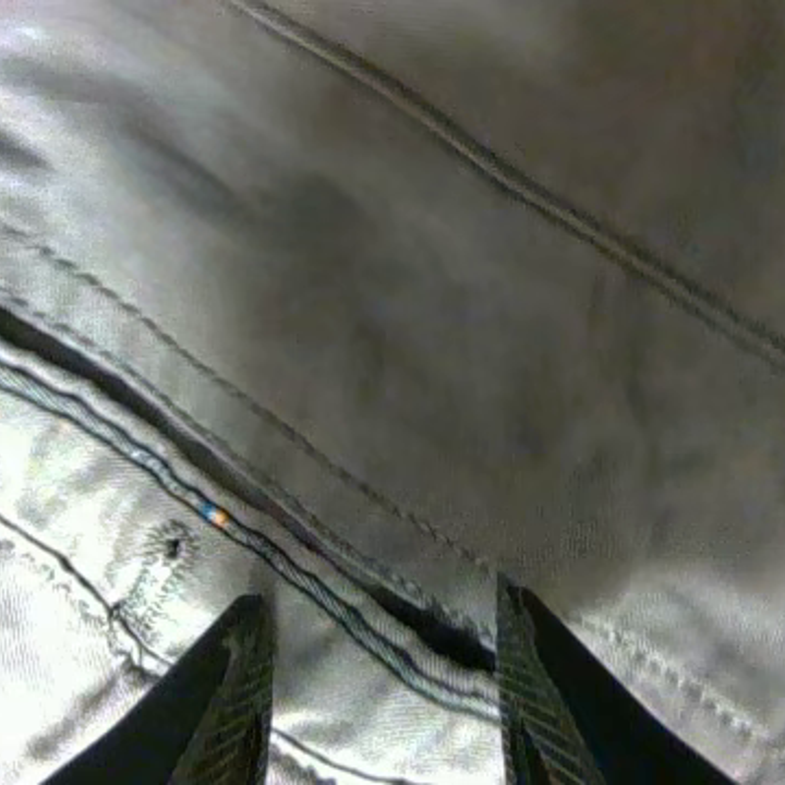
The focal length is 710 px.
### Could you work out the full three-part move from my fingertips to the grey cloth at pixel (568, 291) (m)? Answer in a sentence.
Reaching the grey cloth means the fingers travel 0.030 m right, 0.039 m up and 0.037 m forward.

